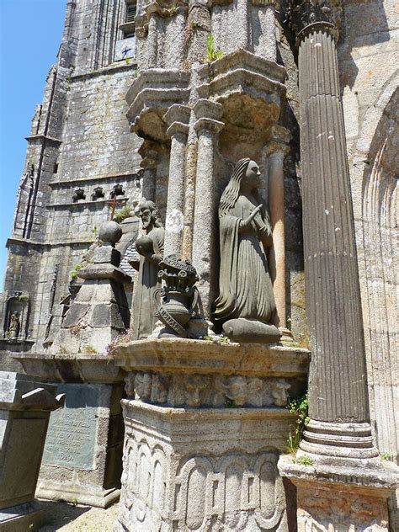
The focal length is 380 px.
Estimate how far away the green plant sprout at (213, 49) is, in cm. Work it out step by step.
Endpoints: (211, 34), (211, 63)
Physical span ≈ 31.0 cm
Apparent span = 63 - 34 = 29 px
Depth = focal length * physical span / apparent span = 380 * 31.0 / 29 = 406.2 cm
